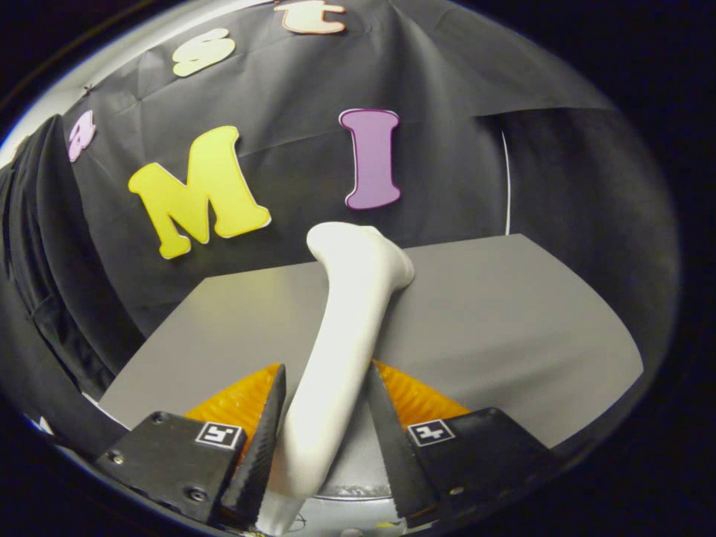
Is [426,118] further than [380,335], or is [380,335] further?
[426,118]

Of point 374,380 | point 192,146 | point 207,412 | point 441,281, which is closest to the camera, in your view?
point 207,412

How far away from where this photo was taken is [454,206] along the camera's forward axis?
0.548m

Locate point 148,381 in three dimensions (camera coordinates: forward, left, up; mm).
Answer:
(138, 198, -129)

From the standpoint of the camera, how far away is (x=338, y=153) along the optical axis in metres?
0.471

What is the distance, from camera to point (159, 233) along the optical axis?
0.479 metres

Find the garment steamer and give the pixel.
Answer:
(344, 335)

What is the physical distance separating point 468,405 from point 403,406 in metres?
0.054

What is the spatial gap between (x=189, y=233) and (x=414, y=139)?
612 millimetres

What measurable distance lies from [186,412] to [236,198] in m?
0.510

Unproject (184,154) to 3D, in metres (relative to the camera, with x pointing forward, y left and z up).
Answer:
(0.400, 0.405, 0.324)

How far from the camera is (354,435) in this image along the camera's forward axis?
0.104 meters

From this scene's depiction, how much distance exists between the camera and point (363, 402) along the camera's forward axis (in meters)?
0.126

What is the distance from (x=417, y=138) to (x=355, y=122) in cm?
14.6

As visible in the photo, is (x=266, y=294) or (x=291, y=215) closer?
(x=266, y=294)

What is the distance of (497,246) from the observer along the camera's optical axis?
11.32 inches

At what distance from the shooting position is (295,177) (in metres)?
0.486

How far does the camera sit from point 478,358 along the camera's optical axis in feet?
0.462

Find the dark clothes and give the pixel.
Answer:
[45, 283]
